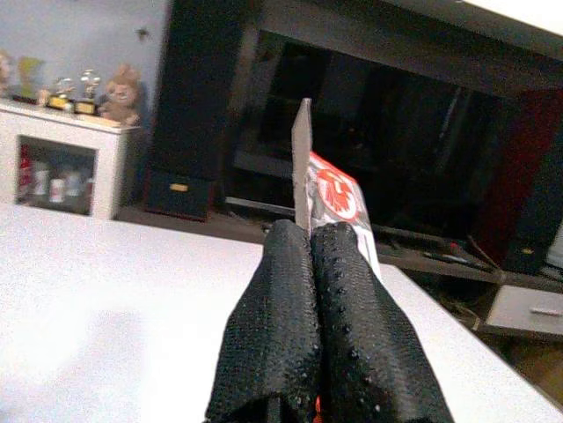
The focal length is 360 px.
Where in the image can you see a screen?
[395,131]

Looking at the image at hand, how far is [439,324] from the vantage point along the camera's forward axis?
71.3 cm

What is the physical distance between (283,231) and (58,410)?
38.3 cm

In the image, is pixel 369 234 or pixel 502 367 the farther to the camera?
pixel 502 367

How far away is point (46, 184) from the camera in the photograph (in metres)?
1.240

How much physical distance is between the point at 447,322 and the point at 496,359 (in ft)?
0.381

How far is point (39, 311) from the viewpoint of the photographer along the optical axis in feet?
1.559

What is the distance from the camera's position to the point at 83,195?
4.183ft

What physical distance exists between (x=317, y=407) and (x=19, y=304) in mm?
564

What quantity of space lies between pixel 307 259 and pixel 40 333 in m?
0.488

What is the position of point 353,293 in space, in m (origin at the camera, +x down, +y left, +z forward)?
(0.016, -0.014, 0.067)

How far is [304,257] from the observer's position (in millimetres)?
80

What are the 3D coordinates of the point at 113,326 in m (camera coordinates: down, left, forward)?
(0.160, 0.226, 0.479)

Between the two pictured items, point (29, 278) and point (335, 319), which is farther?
point (29, 278)

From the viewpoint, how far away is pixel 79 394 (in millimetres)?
366

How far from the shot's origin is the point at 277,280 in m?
0.069

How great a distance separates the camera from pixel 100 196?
1.198 m

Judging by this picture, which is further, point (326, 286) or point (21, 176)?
point (21, 176)
